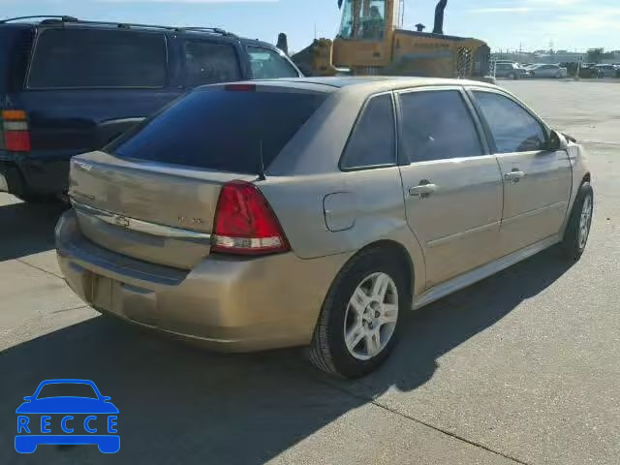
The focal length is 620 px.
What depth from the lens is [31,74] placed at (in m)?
5.64

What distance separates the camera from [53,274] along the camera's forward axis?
4.91 m

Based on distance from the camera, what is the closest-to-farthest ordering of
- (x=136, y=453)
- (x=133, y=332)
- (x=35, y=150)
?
(x=136, y=453) → (x=133, y=332) → (x=35, y=150)

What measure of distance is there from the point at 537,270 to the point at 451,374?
2194 millimetres

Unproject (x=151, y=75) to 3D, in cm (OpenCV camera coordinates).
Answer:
(-171, -170, 672)

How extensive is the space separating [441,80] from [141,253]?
2.30 metres

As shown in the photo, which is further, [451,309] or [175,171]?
[451,309]

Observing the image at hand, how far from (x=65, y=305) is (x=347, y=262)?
87.9 inches

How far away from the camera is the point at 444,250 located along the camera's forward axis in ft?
12.4

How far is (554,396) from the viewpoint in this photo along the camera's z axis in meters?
3.25

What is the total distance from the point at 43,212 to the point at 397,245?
16.2 feet

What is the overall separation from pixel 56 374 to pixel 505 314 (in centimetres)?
290

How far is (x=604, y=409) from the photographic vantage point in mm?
3143

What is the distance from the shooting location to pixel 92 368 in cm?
341

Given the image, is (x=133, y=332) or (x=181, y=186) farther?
(x=133, y=332)

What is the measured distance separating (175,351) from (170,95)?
3.92 metres

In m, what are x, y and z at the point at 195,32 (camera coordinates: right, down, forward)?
(-1.33, -2.31, 7.20)

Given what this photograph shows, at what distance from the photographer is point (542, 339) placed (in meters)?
3.94

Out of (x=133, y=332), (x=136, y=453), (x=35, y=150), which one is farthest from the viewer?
(x=35, y=150)

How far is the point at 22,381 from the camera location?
326 cm

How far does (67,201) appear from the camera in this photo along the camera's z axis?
606 cm

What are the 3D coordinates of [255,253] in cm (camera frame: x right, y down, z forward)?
(-25, 9, 282)
